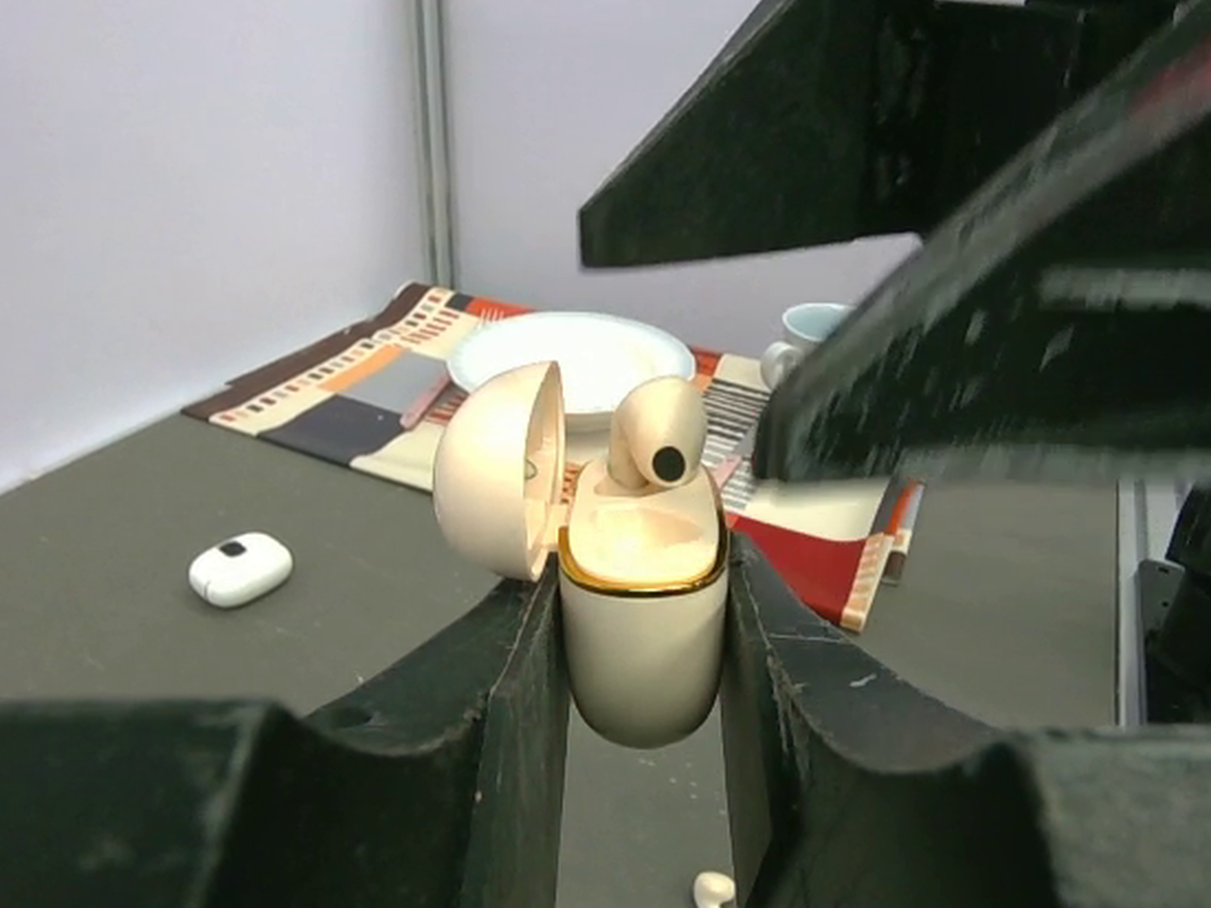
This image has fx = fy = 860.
the white earbud at (660, 421) width (real):
1.5 cm
the white earbud at (660, 421) to the peach charging case at (640, 552) dist:
2.5 cm
